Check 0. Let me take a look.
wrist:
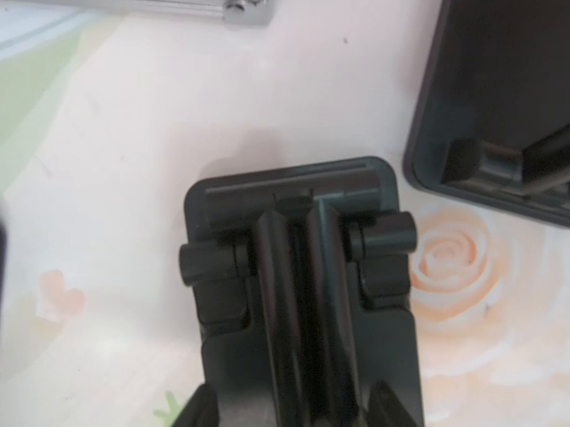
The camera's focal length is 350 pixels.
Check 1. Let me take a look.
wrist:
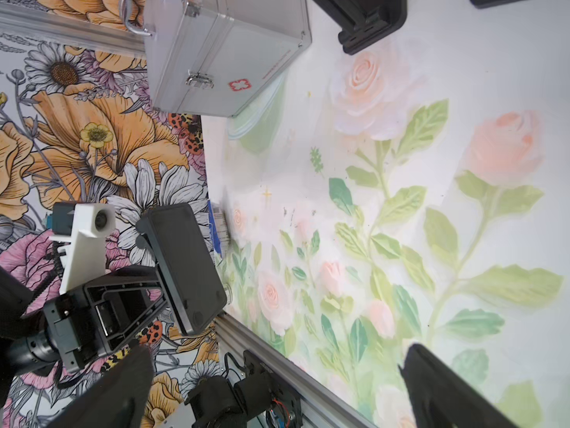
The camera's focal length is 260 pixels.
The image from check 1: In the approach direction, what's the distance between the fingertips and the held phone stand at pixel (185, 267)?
around 12.8 centimeters
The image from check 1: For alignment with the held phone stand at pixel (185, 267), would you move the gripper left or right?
left
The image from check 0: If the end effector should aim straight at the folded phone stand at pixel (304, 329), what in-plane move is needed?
0.3 centimeters right, 1.8 centimeters up
